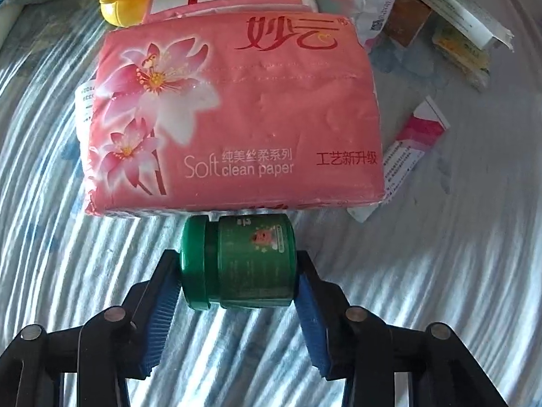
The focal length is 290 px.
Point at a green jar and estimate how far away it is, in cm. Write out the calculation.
Location: (237, 260)
Edges: (181, 263), (296, 259)
Span in the image = sqrt((296 - 181)^2 + (263 - 259)^2) = 115 px
Real span ≈ 4.4 cm
Depth = focal length * real span / span in the image = 290 * 4.4 / 115 = 11.1 cm
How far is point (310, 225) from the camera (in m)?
0.150
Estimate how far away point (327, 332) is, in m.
0.073
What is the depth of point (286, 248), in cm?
10.8
